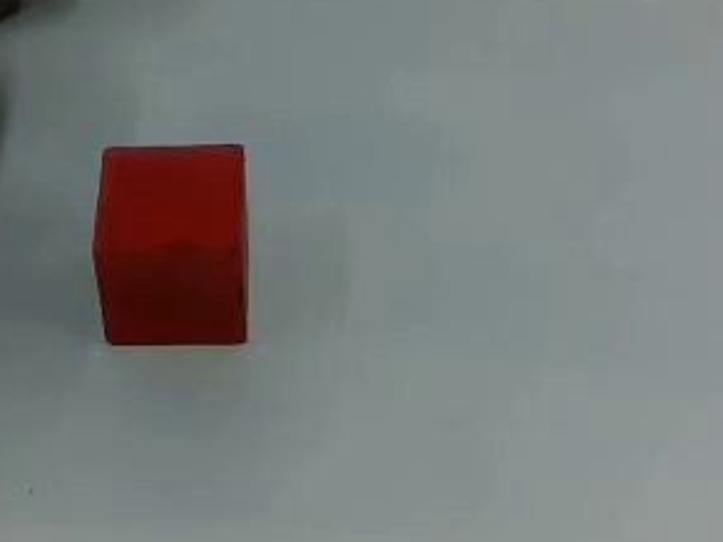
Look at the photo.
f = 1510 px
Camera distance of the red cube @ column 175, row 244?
19.0 inches

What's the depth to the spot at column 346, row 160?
23.0 inches

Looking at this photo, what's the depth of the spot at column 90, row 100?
23.9 inches

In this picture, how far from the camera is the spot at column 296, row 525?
18.3 inches

